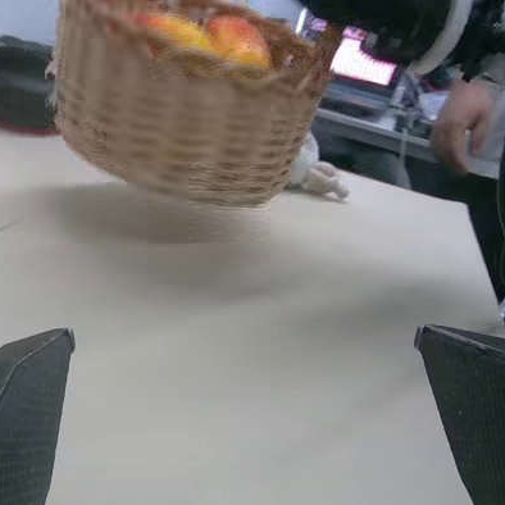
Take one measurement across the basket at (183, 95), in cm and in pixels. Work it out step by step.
Actual size ~ 17.5 cm
Edges: (56, 67), (310, 123)
Size in the image = sqrt((310 - 56)**2 + (123 - 67)**2) = 260 px
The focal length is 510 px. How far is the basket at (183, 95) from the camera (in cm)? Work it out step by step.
Depth = focal length * actual size / size in the image = 510 * 17.5 / 260 = 34.3 cm
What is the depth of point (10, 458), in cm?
6.9
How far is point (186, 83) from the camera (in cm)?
29.7
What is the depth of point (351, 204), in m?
0.572
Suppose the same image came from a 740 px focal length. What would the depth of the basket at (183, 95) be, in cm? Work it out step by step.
Depth = focal length * actual size / size in the image = 740 * 17.5 / 260 = 49.8 cm
